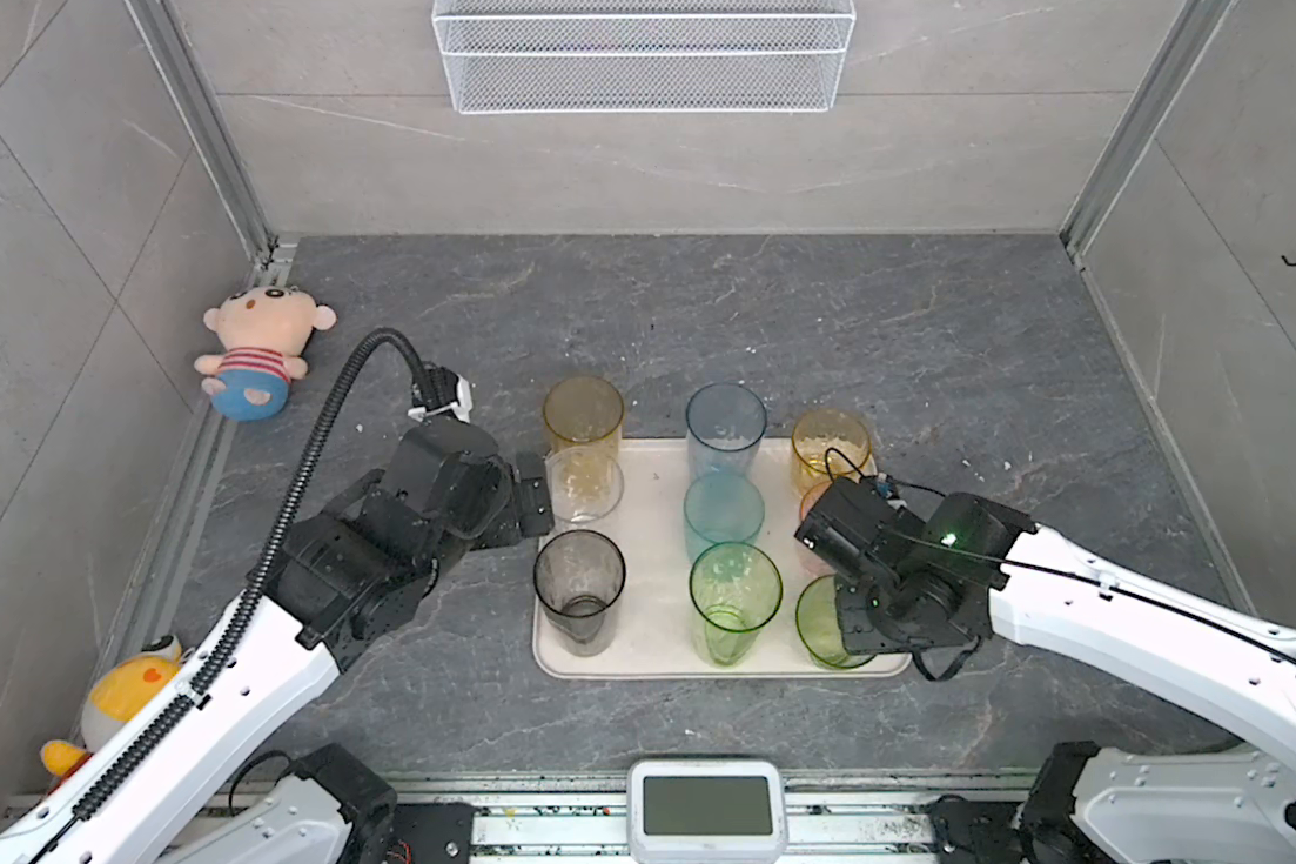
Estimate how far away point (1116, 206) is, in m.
1.201
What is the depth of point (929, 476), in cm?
99.5
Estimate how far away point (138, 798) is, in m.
0.422
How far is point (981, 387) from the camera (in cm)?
107.8
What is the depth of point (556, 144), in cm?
115.2
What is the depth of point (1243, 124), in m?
0.963
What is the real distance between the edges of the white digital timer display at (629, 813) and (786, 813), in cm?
13.5
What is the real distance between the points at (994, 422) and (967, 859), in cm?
47.9
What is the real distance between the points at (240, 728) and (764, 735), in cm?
52.2
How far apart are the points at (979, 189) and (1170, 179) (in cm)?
23.0
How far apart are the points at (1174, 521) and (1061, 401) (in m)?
0.178
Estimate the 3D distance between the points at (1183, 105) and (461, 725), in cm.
109.8
